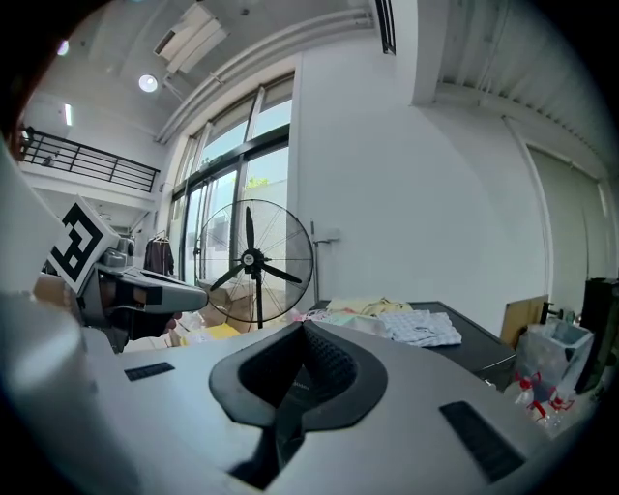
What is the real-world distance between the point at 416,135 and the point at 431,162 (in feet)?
0.828

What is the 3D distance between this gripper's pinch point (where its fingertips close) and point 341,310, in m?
0.462

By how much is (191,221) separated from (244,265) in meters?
2.224

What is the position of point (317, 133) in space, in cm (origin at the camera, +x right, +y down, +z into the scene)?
(9.8, -99.5, 105.9)

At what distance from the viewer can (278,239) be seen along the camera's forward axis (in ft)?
3.197

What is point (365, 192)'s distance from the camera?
0.908 meters

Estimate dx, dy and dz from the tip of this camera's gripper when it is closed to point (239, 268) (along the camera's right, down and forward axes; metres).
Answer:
(-0.395, 0.057, 0.726)

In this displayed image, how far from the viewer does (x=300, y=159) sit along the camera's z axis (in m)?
1.106

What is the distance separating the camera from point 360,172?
3.025 ft

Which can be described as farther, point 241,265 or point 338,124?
point 338,124

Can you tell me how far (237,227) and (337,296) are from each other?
1370mm

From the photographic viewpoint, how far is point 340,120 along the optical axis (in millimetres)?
982

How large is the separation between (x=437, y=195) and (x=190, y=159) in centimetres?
452.7

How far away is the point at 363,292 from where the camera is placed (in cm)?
88.6

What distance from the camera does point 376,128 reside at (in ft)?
2.868

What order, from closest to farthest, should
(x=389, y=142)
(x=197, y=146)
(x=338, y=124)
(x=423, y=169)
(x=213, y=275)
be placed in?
(x=423, y=169) < (x=389, y=142) < (x=338, y=124) < (x=213, y=275) < (x=197, y=146)

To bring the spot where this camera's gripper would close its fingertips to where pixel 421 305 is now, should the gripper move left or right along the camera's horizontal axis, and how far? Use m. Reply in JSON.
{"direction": "right", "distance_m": 0.492}

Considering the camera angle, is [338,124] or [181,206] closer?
[338,124]

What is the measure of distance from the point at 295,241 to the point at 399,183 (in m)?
0.797

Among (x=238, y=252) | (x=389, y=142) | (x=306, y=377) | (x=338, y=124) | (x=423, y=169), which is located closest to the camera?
(x=306, y=377)

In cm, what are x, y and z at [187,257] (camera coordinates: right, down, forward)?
(-212.5, 13.7, 219.3)

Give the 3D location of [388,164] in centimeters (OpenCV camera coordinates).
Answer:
(56.7, -58.9, 85.0)

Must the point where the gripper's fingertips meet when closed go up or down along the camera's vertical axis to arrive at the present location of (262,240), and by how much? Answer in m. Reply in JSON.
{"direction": "up", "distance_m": 0.118}

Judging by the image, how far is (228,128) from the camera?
2.056m

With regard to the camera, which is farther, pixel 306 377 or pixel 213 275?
pixel 213 275

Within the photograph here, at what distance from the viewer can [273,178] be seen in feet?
5.203

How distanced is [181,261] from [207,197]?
128.5 centimetres
